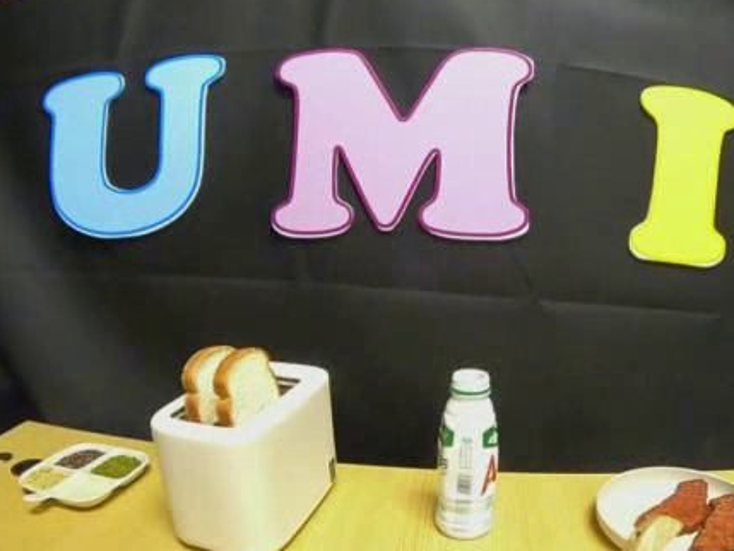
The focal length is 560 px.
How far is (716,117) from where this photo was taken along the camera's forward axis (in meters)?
0.691

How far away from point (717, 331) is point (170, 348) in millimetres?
843

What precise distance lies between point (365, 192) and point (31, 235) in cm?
55.5

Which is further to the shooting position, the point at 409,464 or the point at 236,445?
the point at 409,464

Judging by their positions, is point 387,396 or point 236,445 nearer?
point 236,445

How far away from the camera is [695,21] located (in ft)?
2.238

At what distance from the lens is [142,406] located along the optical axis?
2.667 ft

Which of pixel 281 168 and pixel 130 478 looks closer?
pixel 130 478

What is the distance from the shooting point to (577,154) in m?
0.724

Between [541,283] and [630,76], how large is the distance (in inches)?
15.12

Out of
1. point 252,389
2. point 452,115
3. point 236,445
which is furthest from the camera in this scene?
point 452,115

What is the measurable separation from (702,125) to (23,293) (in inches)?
43.35

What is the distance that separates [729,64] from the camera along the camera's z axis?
681 millimetres

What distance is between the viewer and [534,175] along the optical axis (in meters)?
0.733

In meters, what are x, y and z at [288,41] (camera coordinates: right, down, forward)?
(-0.127, -0.394, 0.748)

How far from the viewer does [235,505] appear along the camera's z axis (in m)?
0.464

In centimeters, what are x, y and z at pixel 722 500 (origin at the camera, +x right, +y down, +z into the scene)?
(39.9, 28.3, 48.0)

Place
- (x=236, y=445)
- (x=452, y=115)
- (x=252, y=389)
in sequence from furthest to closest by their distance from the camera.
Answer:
(x=452, y=115) > (x=252, y=389) > (x=236, y=445)

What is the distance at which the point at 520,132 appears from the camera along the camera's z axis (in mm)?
731

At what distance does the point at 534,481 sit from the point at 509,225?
396 millimetres

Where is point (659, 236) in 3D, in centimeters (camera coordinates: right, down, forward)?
(41.8, -7.4, 71.8)

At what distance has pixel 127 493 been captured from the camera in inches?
23.78

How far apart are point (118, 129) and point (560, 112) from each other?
656 millimetres
